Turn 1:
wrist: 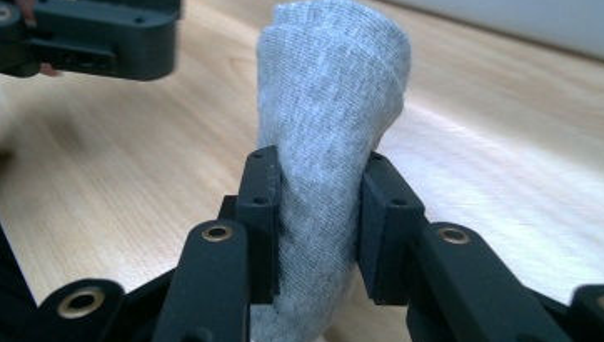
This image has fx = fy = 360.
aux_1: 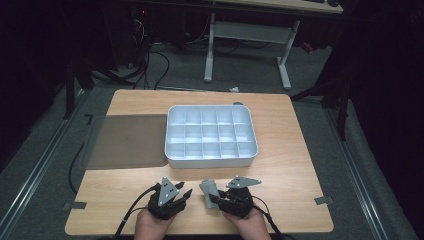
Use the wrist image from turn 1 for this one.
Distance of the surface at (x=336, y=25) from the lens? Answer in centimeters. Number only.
8.1
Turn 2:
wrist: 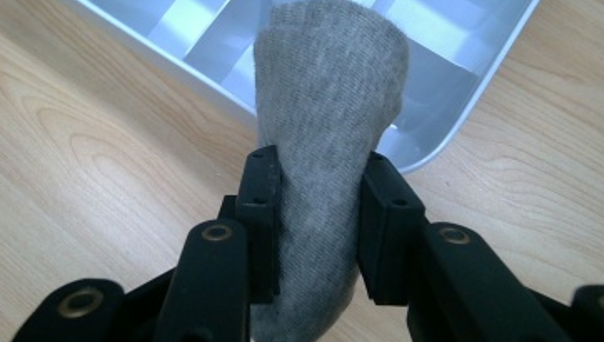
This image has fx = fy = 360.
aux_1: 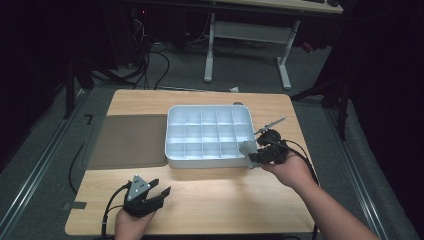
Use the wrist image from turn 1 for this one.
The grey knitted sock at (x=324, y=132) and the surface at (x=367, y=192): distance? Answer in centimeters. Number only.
1.7
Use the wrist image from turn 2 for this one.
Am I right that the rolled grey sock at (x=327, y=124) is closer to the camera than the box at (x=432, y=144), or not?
yes
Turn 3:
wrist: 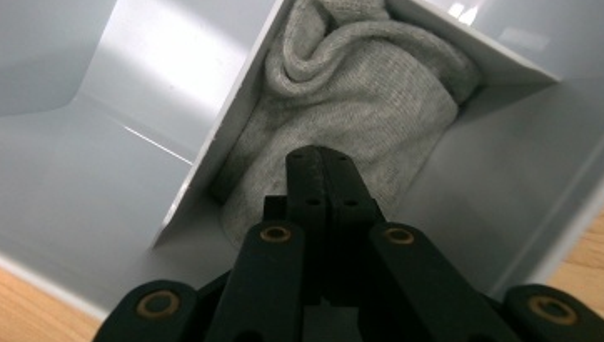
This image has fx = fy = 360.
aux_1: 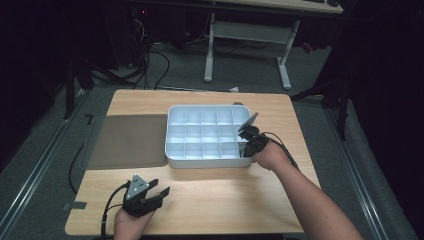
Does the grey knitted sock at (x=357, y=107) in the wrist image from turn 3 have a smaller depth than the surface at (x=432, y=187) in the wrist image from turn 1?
yes
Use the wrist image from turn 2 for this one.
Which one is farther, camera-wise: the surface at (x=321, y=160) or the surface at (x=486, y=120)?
surface at (x=486, y=120)
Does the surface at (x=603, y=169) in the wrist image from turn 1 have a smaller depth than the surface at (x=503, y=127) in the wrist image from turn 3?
no
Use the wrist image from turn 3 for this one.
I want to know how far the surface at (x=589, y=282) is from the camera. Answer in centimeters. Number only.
14.5
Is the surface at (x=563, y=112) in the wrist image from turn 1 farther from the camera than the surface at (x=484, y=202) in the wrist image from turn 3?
yes
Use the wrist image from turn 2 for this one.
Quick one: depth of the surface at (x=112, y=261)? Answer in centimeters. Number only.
21.6
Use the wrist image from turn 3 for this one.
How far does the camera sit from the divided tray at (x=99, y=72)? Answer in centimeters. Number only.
12.8
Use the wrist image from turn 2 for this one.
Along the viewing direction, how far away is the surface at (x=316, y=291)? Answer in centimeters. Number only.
8.7
